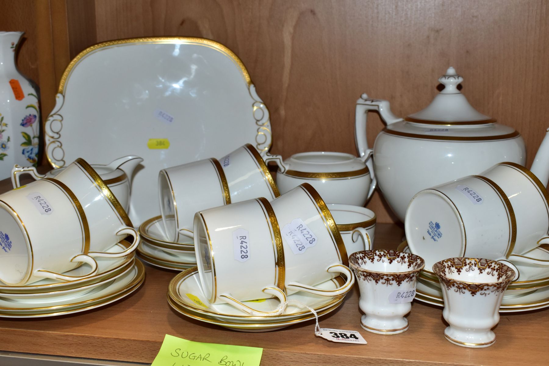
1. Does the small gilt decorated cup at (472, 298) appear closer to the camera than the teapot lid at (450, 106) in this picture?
Yes.
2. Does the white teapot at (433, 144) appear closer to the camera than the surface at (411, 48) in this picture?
Yes.
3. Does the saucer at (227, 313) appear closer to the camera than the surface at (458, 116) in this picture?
Yes.
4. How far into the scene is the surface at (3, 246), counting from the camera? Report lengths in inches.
28.2
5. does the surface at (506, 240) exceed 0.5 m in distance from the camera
Yes.
